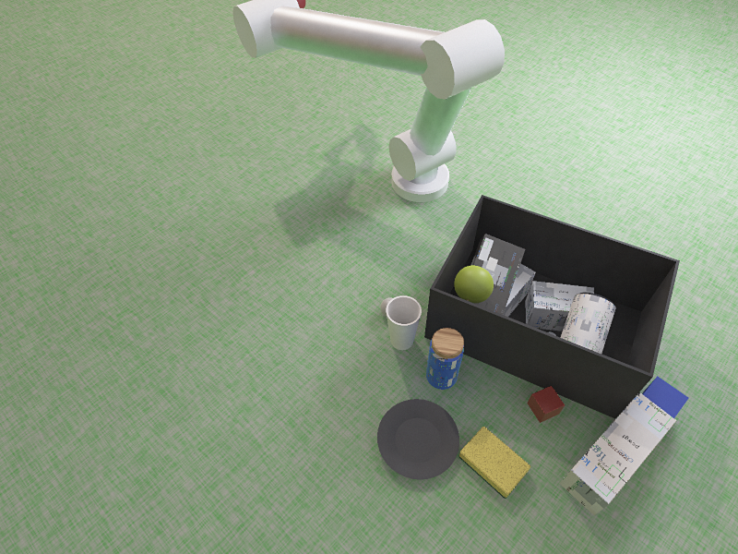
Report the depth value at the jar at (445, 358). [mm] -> 937
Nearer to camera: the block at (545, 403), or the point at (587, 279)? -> block at (545, 403)
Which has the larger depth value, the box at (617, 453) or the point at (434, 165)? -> point at (434, 165)
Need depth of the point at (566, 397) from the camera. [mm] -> 1015
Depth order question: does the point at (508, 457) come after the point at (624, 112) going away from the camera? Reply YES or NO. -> NO
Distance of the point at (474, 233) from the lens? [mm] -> 1165
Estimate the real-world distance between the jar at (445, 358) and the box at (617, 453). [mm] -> 313
